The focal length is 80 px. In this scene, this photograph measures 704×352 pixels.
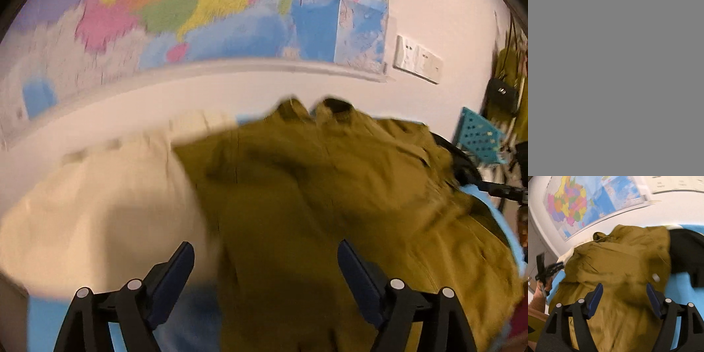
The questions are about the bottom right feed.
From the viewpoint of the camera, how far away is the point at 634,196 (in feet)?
0.751

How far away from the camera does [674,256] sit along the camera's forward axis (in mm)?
168

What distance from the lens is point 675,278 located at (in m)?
0.156

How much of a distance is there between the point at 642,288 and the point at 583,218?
1.658 ft

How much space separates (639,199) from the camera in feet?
0.742

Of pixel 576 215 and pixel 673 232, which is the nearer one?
pixel 673 232

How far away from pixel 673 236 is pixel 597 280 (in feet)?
0.838

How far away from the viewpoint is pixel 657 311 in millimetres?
63

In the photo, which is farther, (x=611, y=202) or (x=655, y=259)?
(x=611, y=202)

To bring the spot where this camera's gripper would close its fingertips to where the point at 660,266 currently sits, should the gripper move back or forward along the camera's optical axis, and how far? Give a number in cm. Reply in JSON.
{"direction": "forward", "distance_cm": 3.3}

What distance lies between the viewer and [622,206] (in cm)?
28.1

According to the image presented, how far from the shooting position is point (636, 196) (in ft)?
0.731

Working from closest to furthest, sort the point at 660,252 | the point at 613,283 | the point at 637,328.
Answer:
the point at 637,328 → the point at 660,252 → the point at 613,283

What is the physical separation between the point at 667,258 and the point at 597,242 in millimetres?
301

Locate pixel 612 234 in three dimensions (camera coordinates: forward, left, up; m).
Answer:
(0.348, 0.017, 0.131)

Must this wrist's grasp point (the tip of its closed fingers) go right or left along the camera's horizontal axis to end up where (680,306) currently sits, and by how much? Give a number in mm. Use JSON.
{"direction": "right", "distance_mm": 51}

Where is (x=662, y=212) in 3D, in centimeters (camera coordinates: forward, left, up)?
(20.9, -15.2, 17.6)

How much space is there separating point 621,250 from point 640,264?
74mm

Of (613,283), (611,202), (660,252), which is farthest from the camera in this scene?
(611,202)

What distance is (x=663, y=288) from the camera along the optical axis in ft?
0.489

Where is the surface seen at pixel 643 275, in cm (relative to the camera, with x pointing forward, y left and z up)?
(18.0, -6.2, -2.6)

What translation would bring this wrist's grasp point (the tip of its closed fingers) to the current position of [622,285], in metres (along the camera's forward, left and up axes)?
(0.066, -0.003, -0.013)

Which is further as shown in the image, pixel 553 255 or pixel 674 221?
pixel 553 255

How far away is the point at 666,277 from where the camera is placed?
5.96 inches

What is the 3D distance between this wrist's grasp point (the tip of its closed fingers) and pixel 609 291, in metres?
0.085

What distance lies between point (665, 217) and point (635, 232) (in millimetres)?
127

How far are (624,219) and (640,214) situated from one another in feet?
0.252
